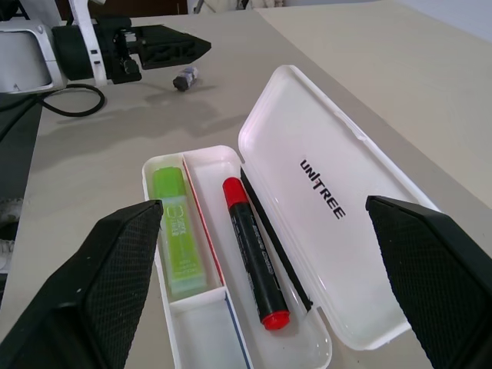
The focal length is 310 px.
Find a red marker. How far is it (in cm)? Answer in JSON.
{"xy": [254, 264], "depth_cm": 21.1}
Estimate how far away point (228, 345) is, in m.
0.183
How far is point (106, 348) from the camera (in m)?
0.061
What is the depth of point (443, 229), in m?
0.069
